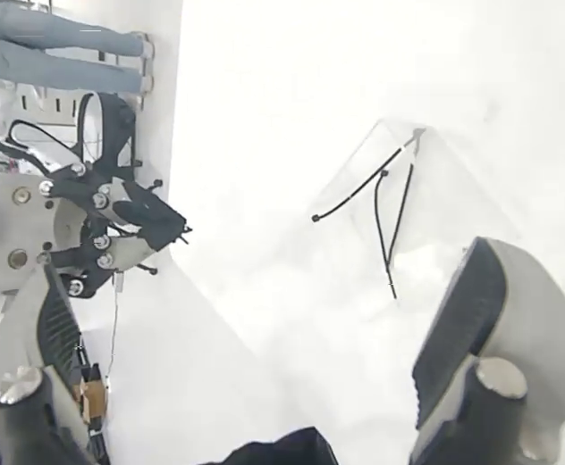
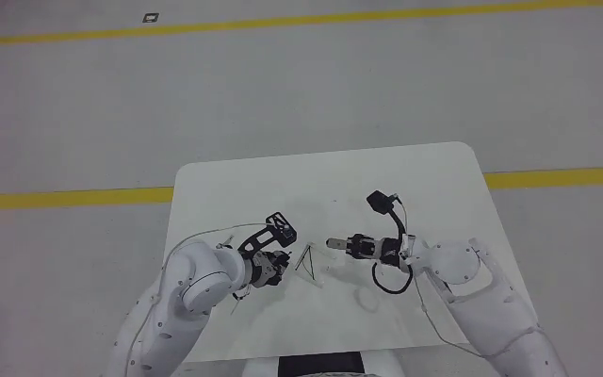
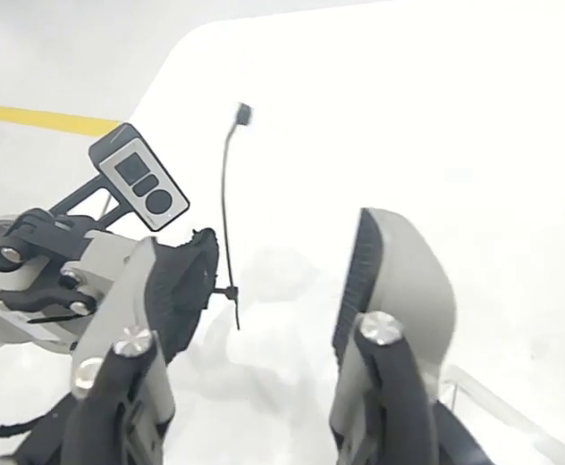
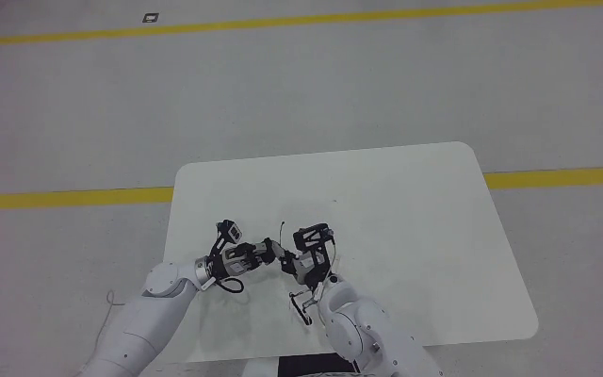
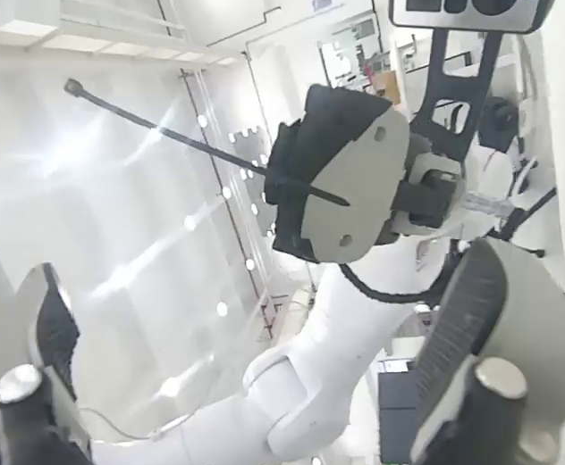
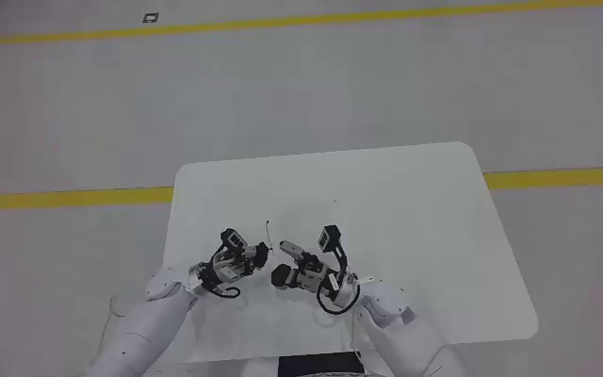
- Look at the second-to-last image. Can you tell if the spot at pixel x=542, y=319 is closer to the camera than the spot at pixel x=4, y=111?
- yes
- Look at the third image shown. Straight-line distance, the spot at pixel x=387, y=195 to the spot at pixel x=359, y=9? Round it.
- I get 25 cm.
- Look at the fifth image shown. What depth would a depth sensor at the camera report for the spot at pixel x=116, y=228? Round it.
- I'd say 524 cm.
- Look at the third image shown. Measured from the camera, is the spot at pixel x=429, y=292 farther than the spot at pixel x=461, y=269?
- no
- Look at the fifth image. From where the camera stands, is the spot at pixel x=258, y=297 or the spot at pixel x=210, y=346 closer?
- The nearer one is the spot at pixel x=210, y=346.
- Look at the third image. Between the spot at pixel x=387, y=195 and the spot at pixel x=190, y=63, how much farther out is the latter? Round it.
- 20 cm farther.
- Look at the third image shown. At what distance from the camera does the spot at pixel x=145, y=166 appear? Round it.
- About 25 cm from the camera.
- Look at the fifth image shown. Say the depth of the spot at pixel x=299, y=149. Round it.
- I'd estimate 13 cm.
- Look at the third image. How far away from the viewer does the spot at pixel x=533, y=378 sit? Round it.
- Close to 23 cm.
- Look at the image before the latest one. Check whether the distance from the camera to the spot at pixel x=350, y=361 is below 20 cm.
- no
